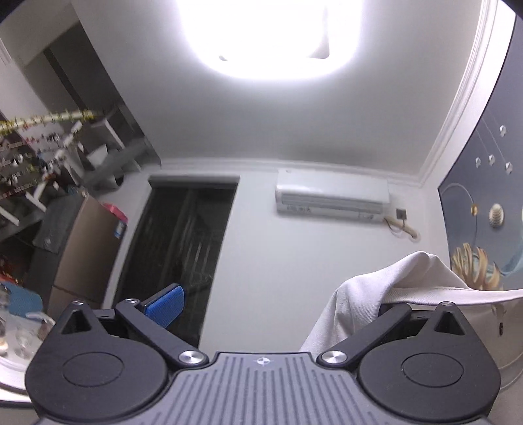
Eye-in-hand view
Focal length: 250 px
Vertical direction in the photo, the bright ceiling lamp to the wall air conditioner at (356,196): down.
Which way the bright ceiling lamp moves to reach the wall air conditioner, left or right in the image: right.
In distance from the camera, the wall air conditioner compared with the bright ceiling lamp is farther.
